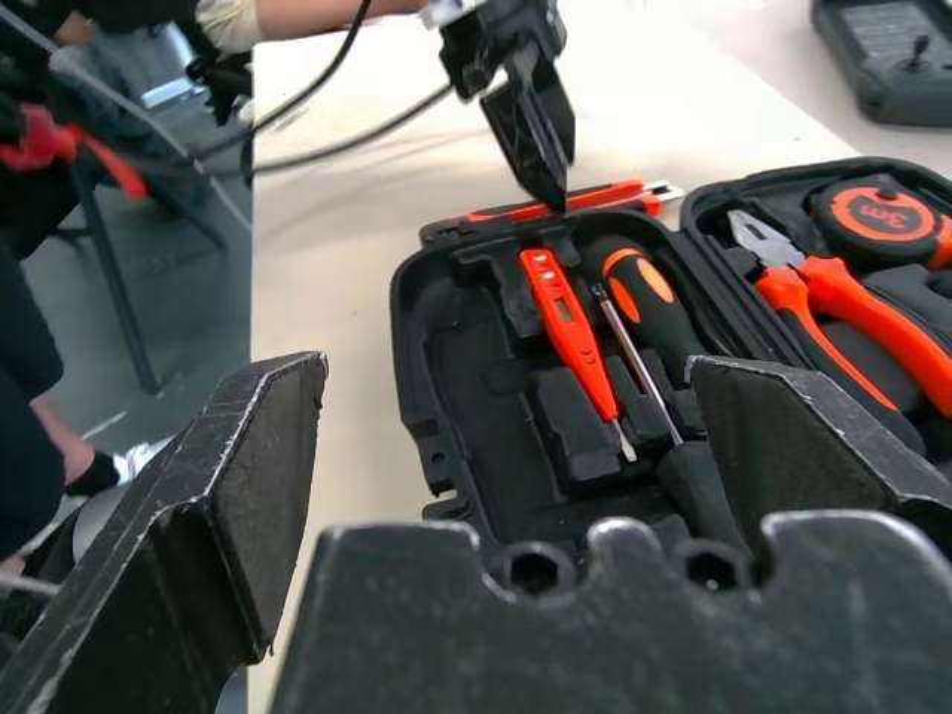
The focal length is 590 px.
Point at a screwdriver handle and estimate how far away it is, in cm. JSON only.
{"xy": [646, 298], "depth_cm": 26.6}
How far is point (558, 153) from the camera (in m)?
0.317
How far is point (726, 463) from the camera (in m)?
0.091
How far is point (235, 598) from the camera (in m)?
0.065
